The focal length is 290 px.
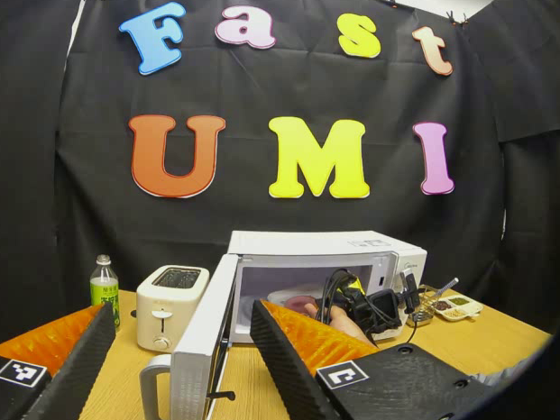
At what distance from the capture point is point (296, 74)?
880mm

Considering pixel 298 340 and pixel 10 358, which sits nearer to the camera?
pixel 10 358

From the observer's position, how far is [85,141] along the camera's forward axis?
757 mm

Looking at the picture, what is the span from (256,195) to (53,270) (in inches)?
29.17

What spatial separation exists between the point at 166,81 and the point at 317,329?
3.128ft

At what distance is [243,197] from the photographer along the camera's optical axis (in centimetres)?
85.6

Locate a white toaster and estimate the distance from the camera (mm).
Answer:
(170,305), 451 mm

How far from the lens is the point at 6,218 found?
1.785ft

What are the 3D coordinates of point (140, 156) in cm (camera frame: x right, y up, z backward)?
(-42.8, 18.7, -80.0)

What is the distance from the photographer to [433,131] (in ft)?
3.040

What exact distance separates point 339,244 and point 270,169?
375 millimetres

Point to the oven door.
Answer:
(200, 359)

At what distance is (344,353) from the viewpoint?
102 mm

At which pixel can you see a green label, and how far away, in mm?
[105,282], 482 mm

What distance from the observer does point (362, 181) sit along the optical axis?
90.4 centimetres

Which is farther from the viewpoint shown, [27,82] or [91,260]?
[91,260]

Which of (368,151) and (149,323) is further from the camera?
(368,151)

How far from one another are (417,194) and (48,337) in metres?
1.022

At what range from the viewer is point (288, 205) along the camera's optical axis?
87.6 cm

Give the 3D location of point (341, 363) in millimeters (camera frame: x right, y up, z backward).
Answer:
(26, -60, -86)
